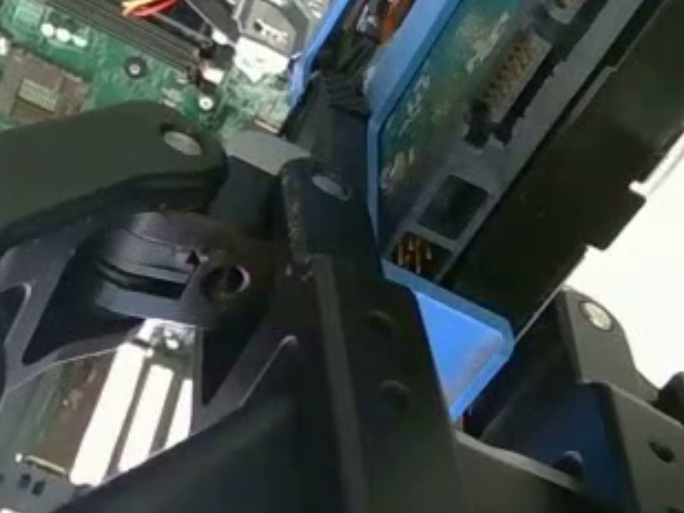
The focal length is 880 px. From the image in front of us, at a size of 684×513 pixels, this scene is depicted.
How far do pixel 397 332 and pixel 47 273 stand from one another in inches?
1.46

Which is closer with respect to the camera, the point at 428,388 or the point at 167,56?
the point at 428,388

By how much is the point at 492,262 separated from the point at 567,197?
14 millimetres

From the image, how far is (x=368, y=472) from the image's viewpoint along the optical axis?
70mm

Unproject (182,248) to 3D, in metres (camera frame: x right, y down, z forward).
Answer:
(-0.019, -0.001, 0.104)

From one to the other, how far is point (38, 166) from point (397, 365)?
0.04m

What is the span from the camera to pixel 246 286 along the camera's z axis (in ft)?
0.35

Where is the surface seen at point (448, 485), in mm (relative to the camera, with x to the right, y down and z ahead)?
(9, 19, 73)

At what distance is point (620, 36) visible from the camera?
104mm

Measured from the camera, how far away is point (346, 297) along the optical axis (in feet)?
0.30

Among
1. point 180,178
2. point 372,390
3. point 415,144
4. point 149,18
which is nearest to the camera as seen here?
point 372,390

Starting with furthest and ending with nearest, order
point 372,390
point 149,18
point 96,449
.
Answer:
point 96,449 → point 149,18 → point 372,390

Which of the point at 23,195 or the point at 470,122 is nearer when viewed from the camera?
the point at 23,195

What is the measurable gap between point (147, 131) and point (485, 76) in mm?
43

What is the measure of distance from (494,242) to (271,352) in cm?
3.9

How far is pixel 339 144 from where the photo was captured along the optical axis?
0.14m

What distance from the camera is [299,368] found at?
87mm

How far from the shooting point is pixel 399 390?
0.269ft

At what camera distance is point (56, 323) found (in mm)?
102

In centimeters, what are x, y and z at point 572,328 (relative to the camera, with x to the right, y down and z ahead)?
(3.1, 0.9, 11.7)

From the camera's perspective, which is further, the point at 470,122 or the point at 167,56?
the point at 167,56

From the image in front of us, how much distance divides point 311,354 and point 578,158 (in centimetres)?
4.9

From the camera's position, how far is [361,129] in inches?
5.67
